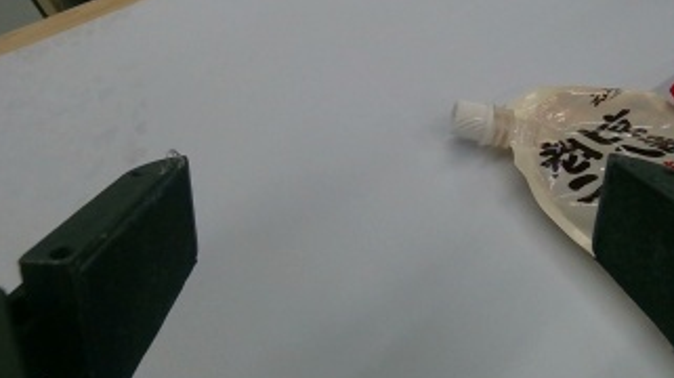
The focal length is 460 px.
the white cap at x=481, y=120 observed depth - 207 mm.
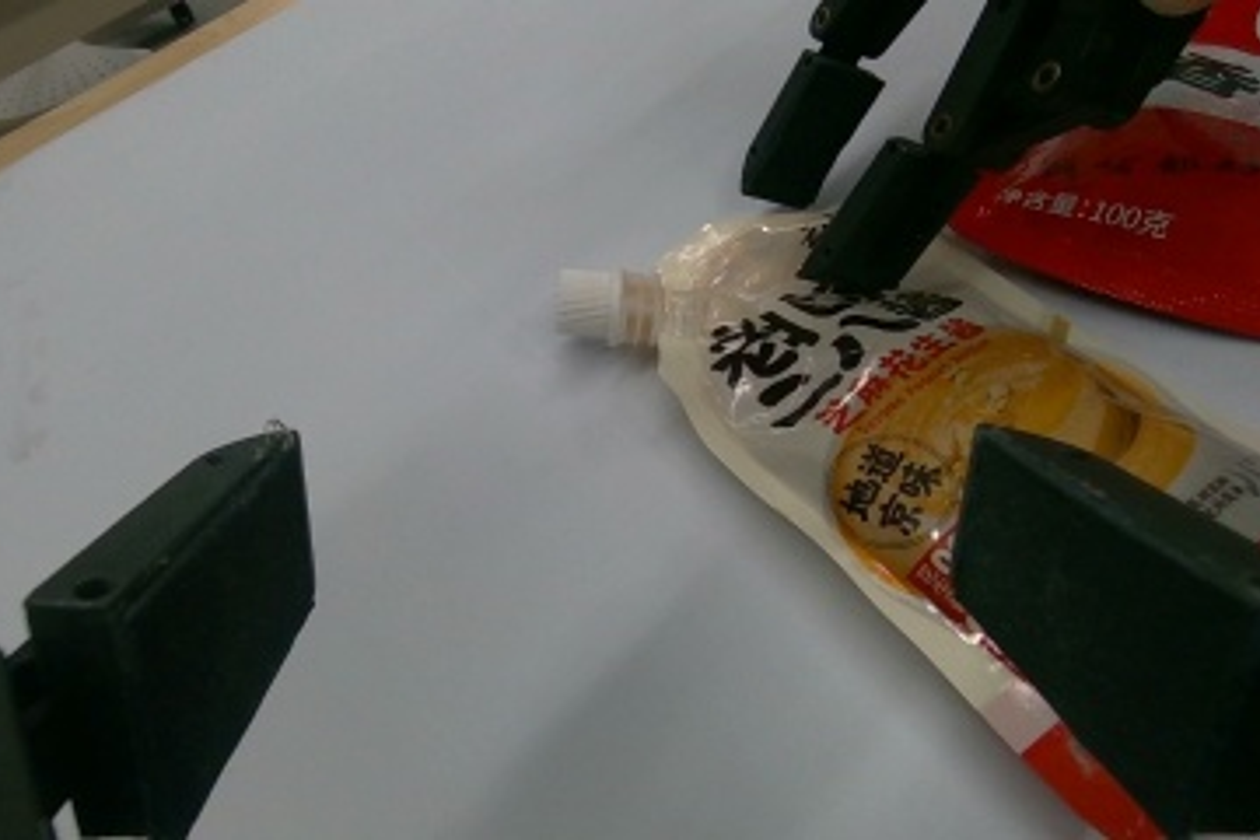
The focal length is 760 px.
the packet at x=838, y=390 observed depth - 172 mm.
